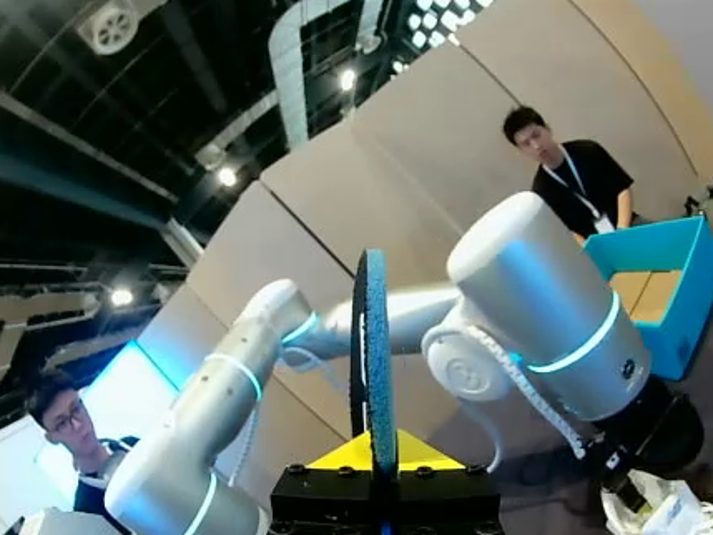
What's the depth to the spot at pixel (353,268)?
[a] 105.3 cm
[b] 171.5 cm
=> b
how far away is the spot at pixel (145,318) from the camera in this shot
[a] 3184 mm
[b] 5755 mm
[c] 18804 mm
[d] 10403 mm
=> b
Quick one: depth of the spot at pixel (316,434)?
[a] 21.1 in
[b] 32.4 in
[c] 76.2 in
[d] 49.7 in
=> c
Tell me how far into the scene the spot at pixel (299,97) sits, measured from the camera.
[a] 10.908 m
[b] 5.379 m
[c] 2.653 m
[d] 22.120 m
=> b
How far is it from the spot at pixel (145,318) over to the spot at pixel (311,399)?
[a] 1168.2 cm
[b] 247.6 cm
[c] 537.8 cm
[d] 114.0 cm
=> c
